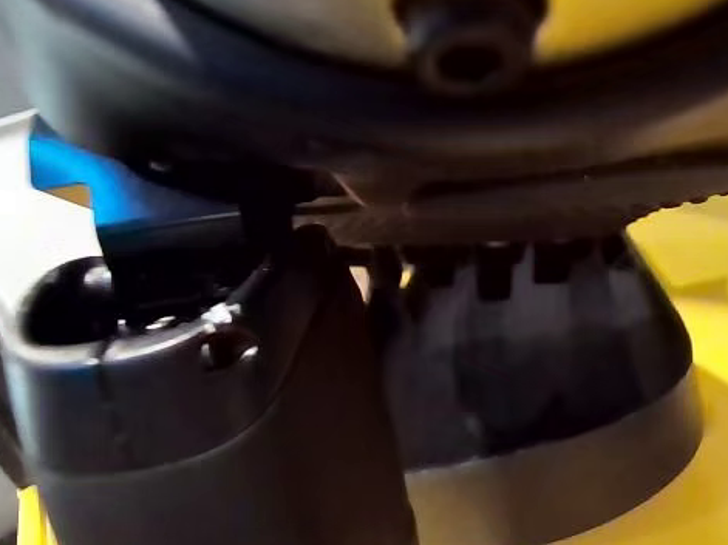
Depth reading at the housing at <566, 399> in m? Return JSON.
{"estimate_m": 0.117}
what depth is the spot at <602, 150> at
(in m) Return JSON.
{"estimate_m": 0.058}
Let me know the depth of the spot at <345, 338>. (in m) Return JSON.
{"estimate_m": 0.070}
